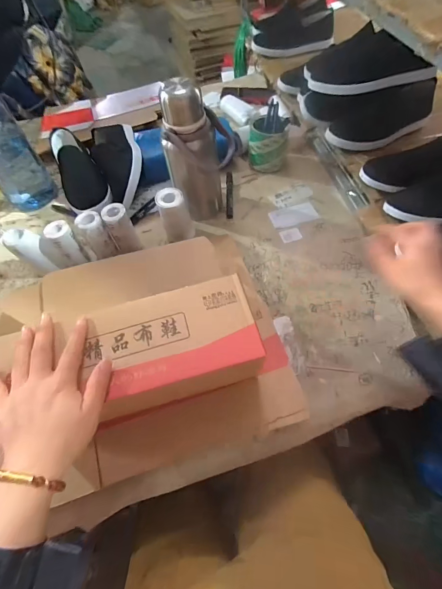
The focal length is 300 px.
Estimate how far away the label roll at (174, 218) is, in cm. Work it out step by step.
Opposite edges: (166, 187), (183, 240)
Real span ≈ 10.7 cm
Span in the image = sqrt((183 - 166)^2 + (240 - 187)^2) = 56 px
Distance = focal length * real span / span in the image = 300 * 10.7 / 56 = 57.3 cm
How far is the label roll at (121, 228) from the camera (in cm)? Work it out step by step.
Opposite edges: (109, 204), (131, 252)
Real span ≈ 9.9 cm
Span in the image = sqrt((131 - 109)^2 + (252 - 204)^2) = 53 px
Distance = focal length * real span / span in the image = 300 * 9.9 / 53 = 56.0 cm
